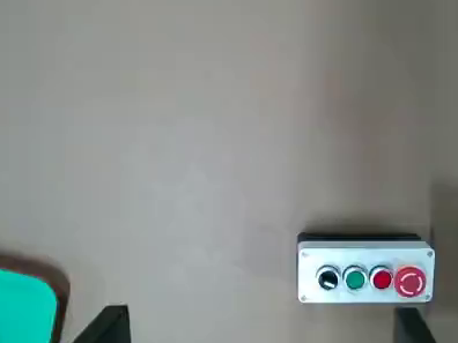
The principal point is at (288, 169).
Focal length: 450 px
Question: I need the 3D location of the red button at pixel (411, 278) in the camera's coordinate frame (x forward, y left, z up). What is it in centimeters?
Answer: [54.6, -14.9, -13.4]

